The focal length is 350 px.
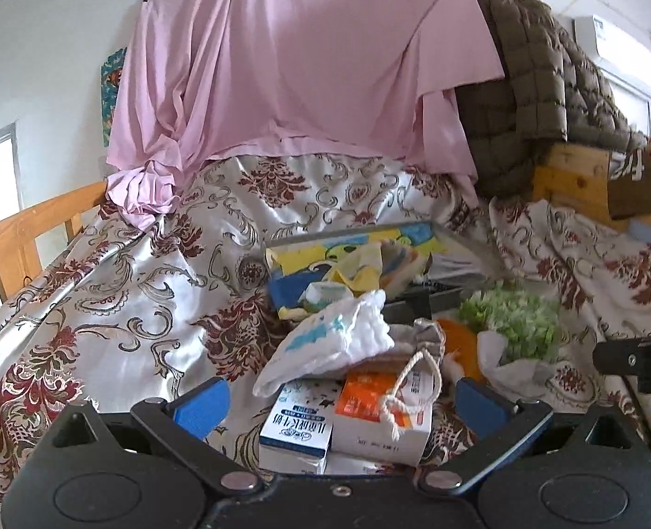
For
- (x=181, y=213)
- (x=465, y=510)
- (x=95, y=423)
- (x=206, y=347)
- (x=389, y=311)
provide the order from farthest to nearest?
(x=181, y=213)
(x=389, y=311)
(x=206, y=347)
(x=95, y=423)
(x=465, y=510)

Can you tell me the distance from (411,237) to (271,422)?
1.650 feet

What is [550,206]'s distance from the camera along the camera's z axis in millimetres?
610

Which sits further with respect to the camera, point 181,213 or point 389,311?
point 181,213

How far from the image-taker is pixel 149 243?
560mm

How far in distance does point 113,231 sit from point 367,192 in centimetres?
52.6

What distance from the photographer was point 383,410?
0.781ft

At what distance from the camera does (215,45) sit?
944mm

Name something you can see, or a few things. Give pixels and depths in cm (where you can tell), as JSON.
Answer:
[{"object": "white cord", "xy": [409, 386]}, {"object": "orange-and-white box", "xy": [384, 417], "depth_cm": 23.7}]

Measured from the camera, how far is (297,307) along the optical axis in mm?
436

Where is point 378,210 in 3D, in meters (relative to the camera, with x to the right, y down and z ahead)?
(0.105, -0.109, 0.690)

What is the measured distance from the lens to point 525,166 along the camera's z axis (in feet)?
2.534

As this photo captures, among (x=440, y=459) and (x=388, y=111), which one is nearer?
(x=440, y=459)

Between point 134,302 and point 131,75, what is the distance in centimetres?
101.0

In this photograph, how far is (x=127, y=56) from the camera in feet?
3.003

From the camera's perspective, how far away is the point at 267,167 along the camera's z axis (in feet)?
2.641

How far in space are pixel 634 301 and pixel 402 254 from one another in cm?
35.8

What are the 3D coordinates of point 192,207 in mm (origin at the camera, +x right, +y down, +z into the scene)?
(-282, -125, 701)
